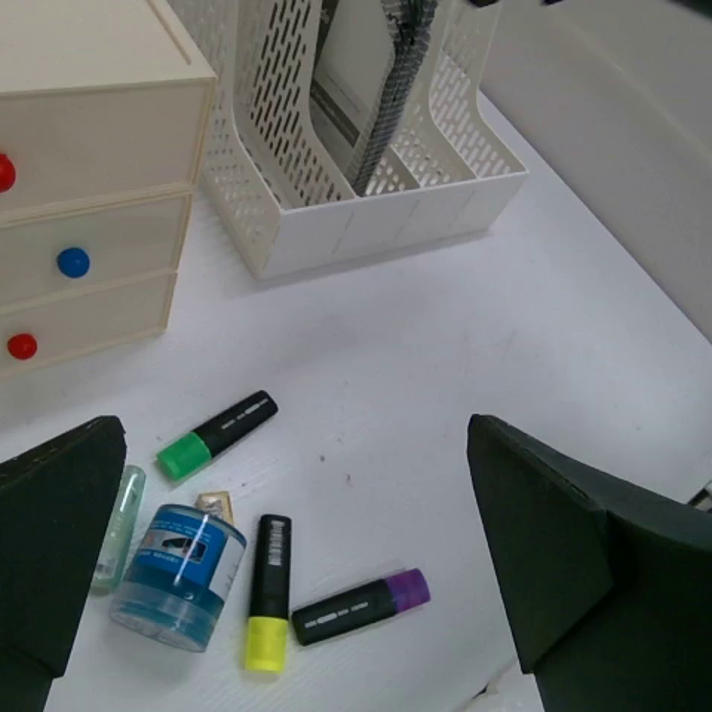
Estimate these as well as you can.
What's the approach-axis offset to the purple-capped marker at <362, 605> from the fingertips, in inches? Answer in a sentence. Depth-wise, along the approach, the purple-capped marker at <362, 605> lies in front of the fingers by 1.7 inches.
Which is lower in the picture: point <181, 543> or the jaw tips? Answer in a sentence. Point <181, 543> is lower in the picture.
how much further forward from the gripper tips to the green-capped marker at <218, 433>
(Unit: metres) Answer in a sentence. Depth-wise, along the approach, the green-capped marker at <218, 433> lies in front of the fingers by 0.156 metres.
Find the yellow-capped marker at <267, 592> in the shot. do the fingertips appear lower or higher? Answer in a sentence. In the shot, the fingertips appear higher than the yellow-capped marker at <267, 592>.
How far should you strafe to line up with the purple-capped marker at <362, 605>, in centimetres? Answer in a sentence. Compared with the fingertips, the purple-capped marker at <362, 605> sits off to the side by 4.0 centimetres to the right.
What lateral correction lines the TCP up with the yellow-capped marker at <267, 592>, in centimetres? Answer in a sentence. The TCP must translate sideways to align with the yellow-capped marker at <267, 592>, by 2.6 centimetres to the left.
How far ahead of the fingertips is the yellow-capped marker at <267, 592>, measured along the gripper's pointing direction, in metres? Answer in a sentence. The forward distance from the fingertips along the tool axis to the yellow-capped marker at <267, 592> is 0.046 metres.
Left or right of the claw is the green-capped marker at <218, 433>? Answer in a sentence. Compared with the jaws, the green-capped marker at <218, 433> is off to the left.
